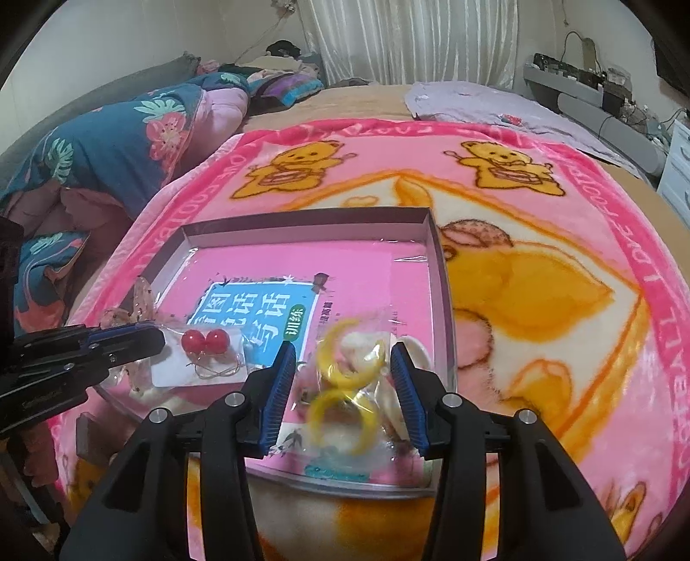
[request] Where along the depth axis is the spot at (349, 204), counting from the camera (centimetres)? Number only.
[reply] 31.8
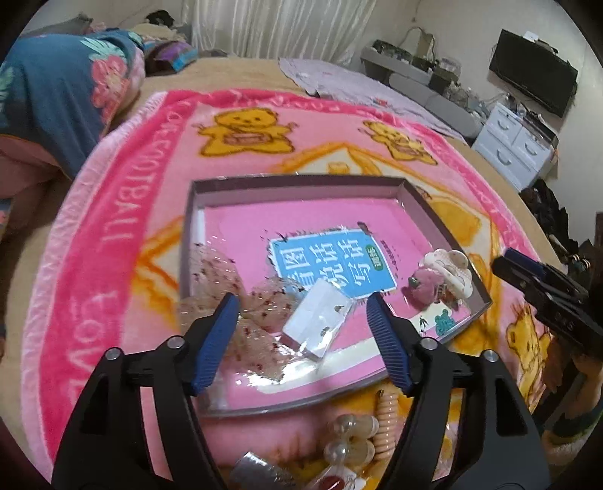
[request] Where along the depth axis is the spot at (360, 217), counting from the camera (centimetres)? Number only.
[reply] 29.7
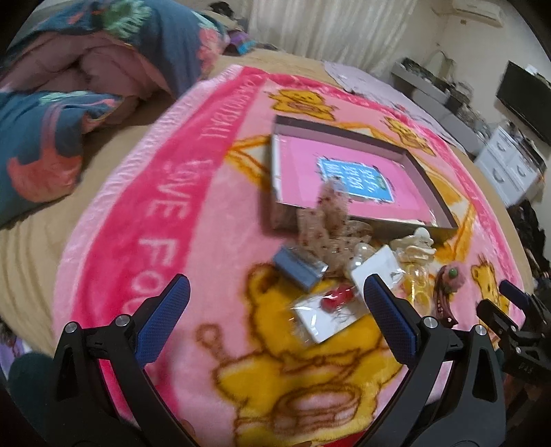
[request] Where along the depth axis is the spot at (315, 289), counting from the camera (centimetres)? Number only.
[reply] 19.2
